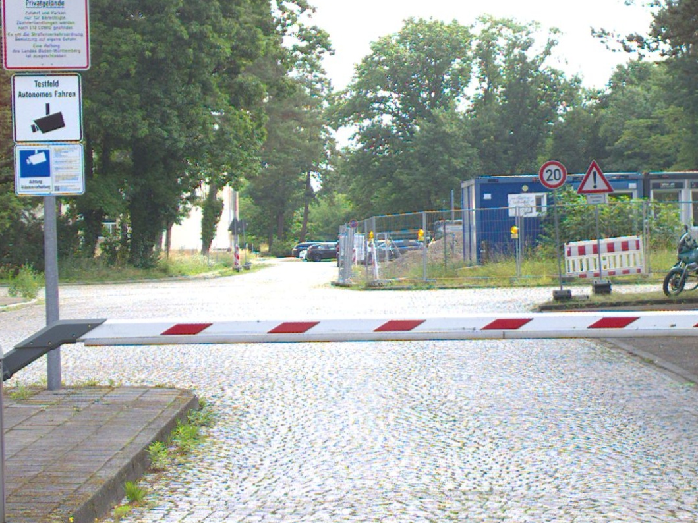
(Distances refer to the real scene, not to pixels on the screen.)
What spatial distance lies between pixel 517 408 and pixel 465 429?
2.36 m

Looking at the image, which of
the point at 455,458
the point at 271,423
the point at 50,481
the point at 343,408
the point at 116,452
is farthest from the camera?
the point at 343,408

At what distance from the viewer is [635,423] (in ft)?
61.3

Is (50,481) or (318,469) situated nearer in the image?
(50,481)

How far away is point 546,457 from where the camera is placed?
1543 centimetres

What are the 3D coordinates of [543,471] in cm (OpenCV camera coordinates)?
(123, 132, 1427)

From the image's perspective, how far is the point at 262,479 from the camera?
45.6ft

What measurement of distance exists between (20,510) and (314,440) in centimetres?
625

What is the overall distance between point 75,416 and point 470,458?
3096 millimetres

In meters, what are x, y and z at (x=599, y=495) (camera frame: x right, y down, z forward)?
(1.44, 1.33, 12.94)

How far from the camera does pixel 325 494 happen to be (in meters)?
13.1

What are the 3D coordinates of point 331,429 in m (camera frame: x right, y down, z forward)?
(-0.14, 1.30, 17.60)

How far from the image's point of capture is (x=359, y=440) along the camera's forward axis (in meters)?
16.8

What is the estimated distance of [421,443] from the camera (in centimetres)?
1653

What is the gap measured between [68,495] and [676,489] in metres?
3.80

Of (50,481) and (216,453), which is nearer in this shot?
(50,481)

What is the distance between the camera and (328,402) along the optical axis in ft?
66.7

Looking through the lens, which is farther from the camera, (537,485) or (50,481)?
(537,485)

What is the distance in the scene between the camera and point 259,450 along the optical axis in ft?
51.4

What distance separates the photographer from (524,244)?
2569 inches

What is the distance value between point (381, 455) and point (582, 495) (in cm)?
290

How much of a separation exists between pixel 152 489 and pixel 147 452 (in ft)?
4.79

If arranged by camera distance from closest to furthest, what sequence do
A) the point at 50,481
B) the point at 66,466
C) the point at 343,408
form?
the point at 50,481, the point at 66,466, the point at 343,408
